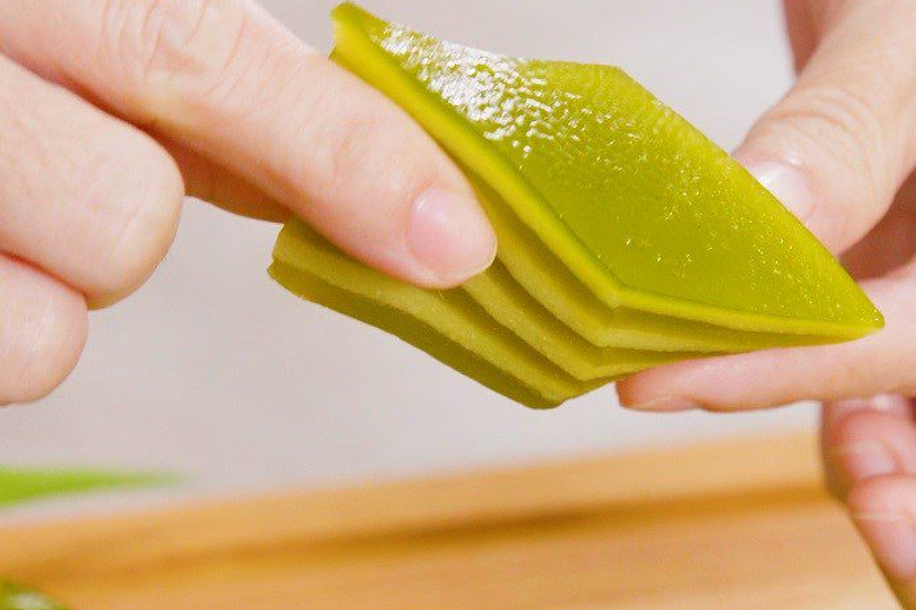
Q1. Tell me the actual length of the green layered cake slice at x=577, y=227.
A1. approx. 56 mm

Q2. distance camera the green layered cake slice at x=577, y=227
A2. approx. 190 mm

